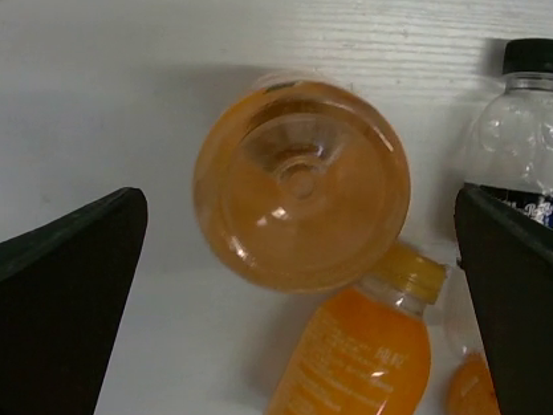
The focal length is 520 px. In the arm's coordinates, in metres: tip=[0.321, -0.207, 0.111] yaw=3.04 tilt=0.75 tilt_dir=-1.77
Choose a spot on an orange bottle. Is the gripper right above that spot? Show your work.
Orange bottle: pixel (352, 386)
Spot straight below the gripper: (298, 199)
Gap right in the picture ≈ 0.025 m
Gap up in the picture ≈ -0.096 m
Picture right, in the arm's axes = (cos(yaw), sin(yaw)) = (cos(3.04), sin(3.04)) = (-0.995, 0.101)
Picture up, in the arm's axes = (-sin(yaw), cos(yaw)) = (-0.101, -0.995)
Move = gap right * picture right + gap up * picture up = 0.025 * (-0.995, 0.101) + (-0.096) * (-0.101, -0.995) = (-0.015, 0.098) m
Goal = tip + move = (0.321, -0.207) + (-0.015, 0.098) = (0.306, -0.109) m
Distance to move = sqrt((-0.015)^2 + 0.098^2) = 0.099 m
Lined up (within 0.02 m)? 0.099 >= 0.02, so no
